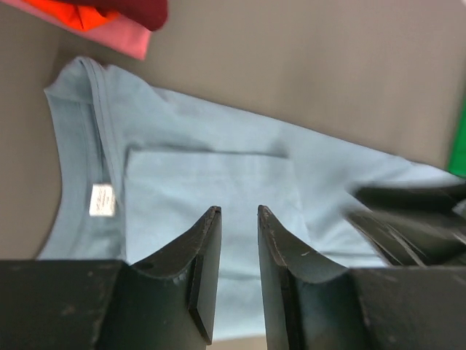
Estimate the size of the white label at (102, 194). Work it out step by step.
Actual size ≈ 2.6 cm
Edges: (101, 215), (103, 183)
Size in pixels = sqrt((103 - 101)^2 + (215 - 183)^2) = 32 px
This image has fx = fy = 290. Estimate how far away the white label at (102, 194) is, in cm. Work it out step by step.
Depth = focal length * actual size / size in pixels = 290 * 2.6 / 32 = 23.6 cm
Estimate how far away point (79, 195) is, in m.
0.220
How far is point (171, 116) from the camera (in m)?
0.234
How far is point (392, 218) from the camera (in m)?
0.236
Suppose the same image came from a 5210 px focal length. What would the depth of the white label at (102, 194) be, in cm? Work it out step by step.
Depth = focal length * actual size / size in pixels = 5210 * 2.6 / 32 = 423.3 cm
